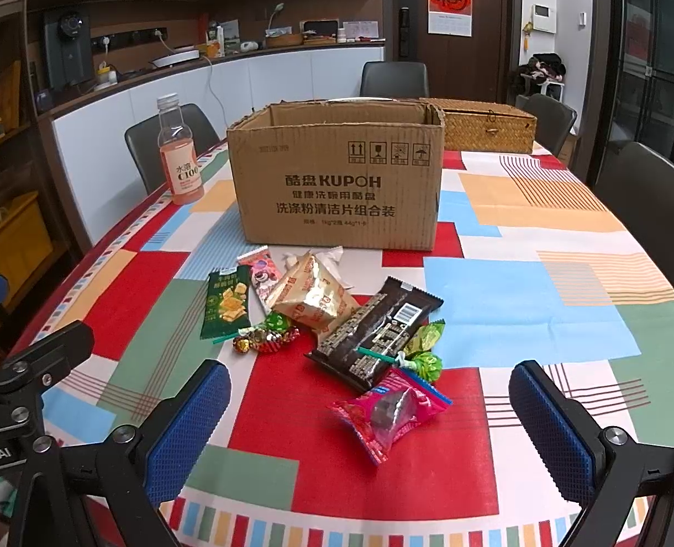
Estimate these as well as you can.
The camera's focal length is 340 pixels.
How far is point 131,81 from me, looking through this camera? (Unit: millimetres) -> Roughly 985 mm
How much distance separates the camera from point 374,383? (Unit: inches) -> Roughly 9.9 in
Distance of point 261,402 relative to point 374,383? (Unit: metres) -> Roughly 0.091 m
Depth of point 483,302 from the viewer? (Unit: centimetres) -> Roughly 31.9 cm
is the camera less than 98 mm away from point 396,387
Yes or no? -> No
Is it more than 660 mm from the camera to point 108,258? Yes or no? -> No
